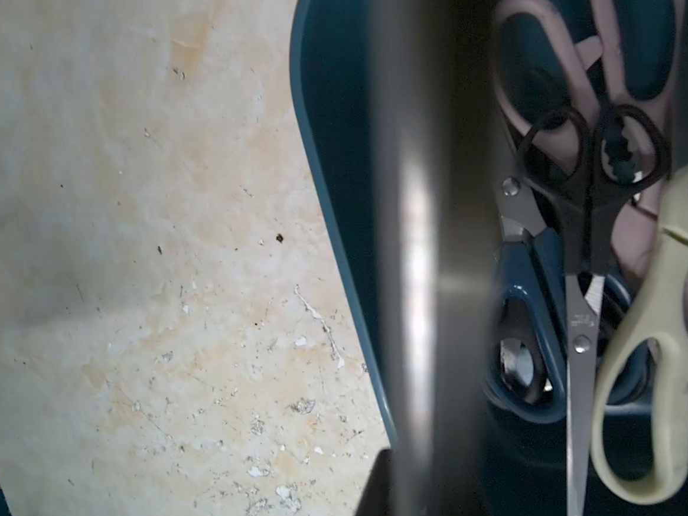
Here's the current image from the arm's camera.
- Estimate the depth separation of the spot at (28, 327) relative to the spot at (657, 426).
A. 71.6 centimetres
B. 35.5 centimetres
C. 144.4 centimetres
- B.
- Which of these two is further from the camera: the spot at (300, 436), the box wall at (331, 177)?
A. the box wall at (331, 177)
B. the spot at (300, 436)
- B.
- What's the distance from my viewpoint to the spot at (412, 313)?
A. 1.3 centimetres
B. 3.9 centimetres
C. 2.3 centimetres
D. 6.6 centimetres
- D.
- whats closer to the camera the spot at (376, 407) or the spot at (537, 261)
A. the spot at (537, 261)
B. the spot at (376, 407)
- A.
- In this picture, how far from the camera is the spot at (320, 88)?
A. 27.7 centimetres
B. 15.5 centimetres
C. 49.4 centimetres
- B.
- Checking: how far is the spot at (412, 313) from the box wall at (331, 177)?
A. 9.9 centimetres
B. 5.0 centimetres
- A.
- Distance, the spot at (300, 436) to the spot at (537, 261)?
A. 21.1 centimetres
B. 33.8 centimetres
- A.
